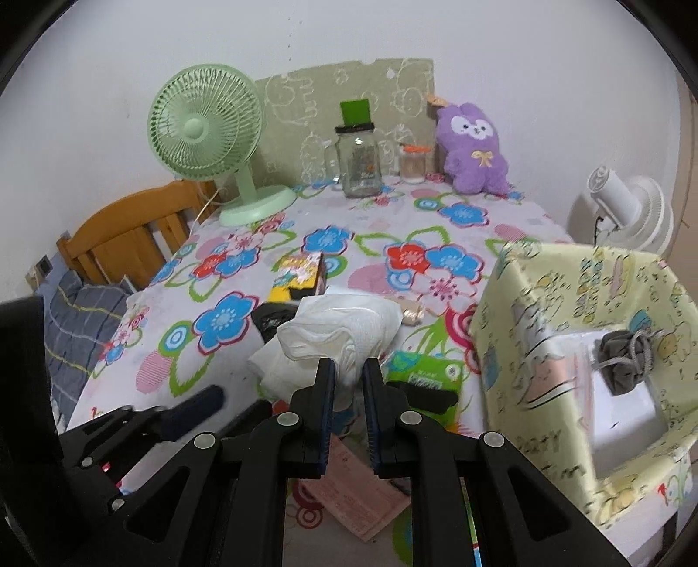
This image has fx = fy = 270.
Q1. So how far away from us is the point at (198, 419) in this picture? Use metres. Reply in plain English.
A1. From where the picture was taken, the point at (198, 419) is about 0.138 m away.

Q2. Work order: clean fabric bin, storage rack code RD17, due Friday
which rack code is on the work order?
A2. RD17

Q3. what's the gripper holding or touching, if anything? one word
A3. cloth

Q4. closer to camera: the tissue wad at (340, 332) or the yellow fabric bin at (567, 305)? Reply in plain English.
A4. The tissue wad at (340, 332) and the yellow fabric bin at (567, 305) differ in depth, and the closer of them is the tissue wad.

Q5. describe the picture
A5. A black gripper reaches over a table with a floral cloth, with a crumpled white cloth or tissue, small packets, a green fan, a glass jar, a purple plush toy and a patterned fabric bin around it.

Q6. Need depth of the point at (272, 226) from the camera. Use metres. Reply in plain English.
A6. The point at (272, 226) sits 0.445 m from the camera.

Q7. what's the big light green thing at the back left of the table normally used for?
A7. blowing air to cool people

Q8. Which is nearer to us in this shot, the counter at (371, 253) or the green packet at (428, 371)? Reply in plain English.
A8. Looking at the counter at (371, 253) and the green packet at (428, 371), what sits nearer the lens is the green packet.

